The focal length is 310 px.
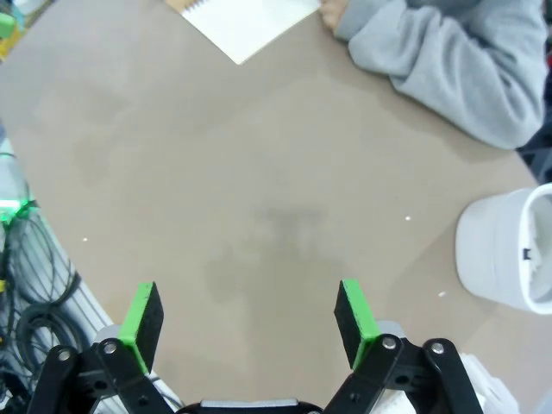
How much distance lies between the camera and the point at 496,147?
366 mm

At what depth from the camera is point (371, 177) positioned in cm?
37.1

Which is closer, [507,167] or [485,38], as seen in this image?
[485,38]

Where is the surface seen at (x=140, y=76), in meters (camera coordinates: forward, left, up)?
(0.396, 0.197, 0.200)

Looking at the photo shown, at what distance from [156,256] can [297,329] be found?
199mm

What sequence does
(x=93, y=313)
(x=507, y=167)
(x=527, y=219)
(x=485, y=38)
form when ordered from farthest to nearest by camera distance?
(x=93, y=313)
(x=507, y=167)
(x=485, y=38)
(x=527, y=219)

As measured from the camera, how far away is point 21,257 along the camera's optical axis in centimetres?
53.4

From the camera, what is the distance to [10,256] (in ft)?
1.70

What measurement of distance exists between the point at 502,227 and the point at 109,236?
1.545ft

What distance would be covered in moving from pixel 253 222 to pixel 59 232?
0.29 metres

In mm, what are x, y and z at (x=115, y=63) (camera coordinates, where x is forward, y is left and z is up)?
(401, 247, 233)

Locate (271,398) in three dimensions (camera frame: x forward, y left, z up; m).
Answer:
(0.359, 0.006, -0.238)

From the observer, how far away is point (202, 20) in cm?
39.7

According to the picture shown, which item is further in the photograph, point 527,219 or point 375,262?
point 375,262

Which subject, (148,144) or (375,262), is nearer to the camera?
(375,262)

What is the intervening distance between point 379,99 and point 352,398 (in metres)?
0.38

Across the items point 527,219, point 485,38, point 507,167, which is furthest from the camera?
point 507,167

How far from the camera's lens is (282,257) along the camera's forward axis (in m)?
0.37

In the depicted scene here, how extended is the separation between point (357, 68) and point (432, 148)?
146 millimetres

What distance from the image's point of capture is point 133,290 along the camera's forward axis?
377mm

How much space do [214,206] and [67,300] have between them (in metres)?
0.42

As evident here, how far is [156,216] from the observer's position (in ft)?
1.25

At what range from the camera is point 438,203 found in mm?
365
